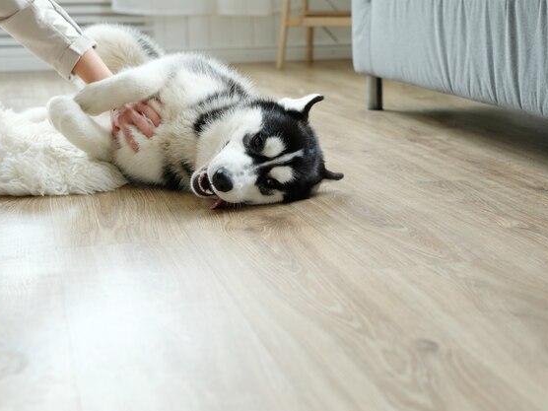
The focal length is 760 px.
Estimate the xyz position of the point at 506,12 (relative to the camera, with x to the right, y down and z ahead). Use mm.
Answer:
(709, -590, 2309)

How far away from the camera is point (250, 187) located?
181 centimetres

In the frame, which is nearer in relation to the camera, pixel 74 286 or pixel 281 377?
pixel 281 377

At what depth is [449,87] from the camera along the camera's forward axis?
9.02ft

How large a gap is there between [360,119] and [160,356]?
2226mm

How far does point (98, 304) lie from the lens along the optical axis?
1.25 meters

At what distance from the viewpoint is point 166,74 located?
6.91 feet

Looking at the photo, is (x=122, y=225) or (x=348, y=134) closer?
(x=122, y=225)

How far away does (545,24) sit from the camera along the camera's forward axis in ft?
6.94

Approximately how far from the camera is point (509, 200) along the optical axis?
1.91 meters

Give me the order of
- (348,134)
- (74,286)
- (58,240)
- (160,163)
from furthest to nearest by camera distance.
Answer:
1. (348,134)
2. (160,163)
3. (58,240)
4. (74,286)

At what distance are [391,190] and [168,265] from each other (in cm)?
79

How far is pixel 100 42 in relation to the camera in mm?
2521

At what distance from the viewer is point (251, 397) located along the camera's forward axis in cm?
96

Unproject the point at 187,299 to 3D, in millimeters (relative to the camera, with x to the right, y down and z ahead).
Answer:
(-145, 157, 1277)

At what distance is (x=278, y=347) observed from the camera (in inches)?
43.3

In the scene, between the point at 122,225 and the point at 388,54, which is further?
the point at 388,54

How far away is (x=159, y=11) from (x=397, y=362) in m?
4.53

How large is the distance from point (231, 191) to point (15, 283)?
1.90ft

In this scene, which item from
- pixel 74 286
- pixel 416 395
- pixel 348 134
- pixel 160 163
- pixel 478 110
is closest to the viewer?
pixel 416 395

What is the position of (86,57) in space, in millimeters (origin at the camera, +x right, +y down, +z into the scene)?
(-545, -429, 2210)

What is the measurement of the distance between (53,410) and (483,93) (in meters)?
1.95

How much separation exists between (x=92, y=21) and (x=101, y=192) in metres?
3.52
